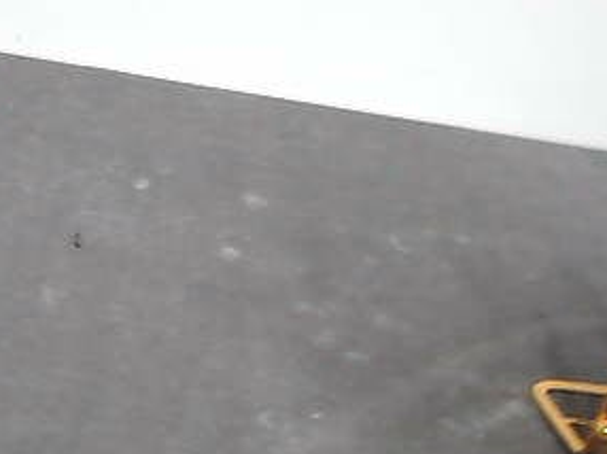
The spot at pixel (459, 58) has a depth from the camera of 28.8 inches.
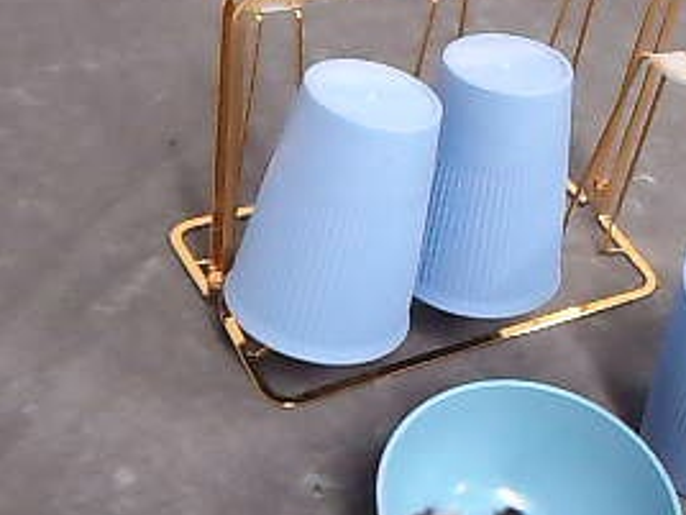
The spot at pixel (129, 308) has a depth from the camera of 22.1 inches.
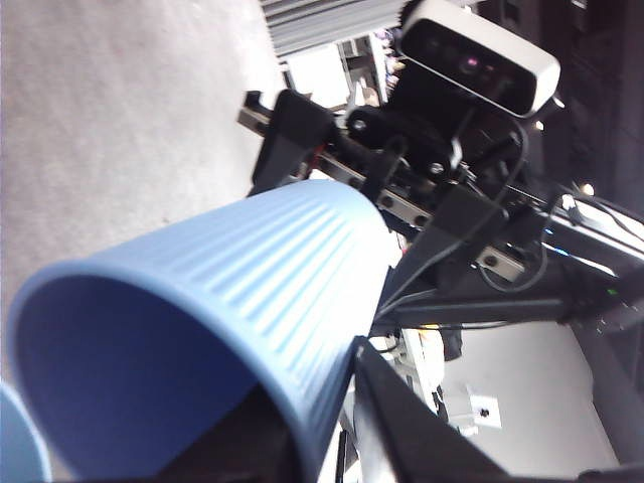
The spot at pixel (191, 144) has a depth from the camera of 17.1 inches.
